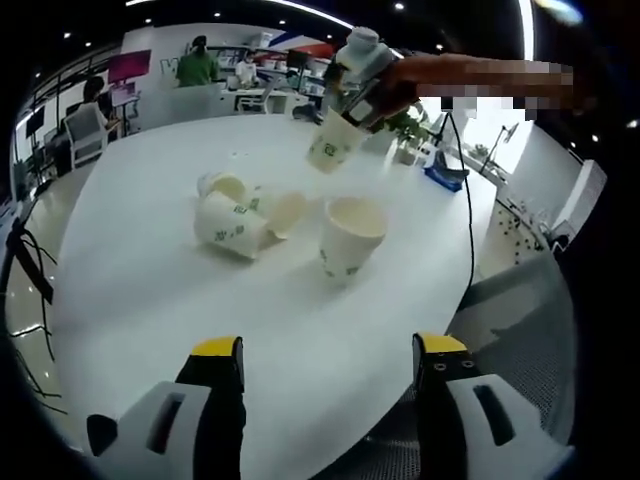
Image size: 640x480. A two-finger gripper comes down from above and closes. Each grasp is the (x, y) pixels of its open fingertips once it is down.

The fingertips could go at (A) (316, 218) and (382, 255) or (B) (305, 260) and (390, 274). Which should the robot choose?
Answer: A

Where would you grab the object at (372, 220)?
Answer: [[314, 219], [386, 249]]

